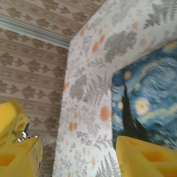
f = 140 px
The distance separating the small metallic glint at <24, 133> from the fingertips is 9 cm.
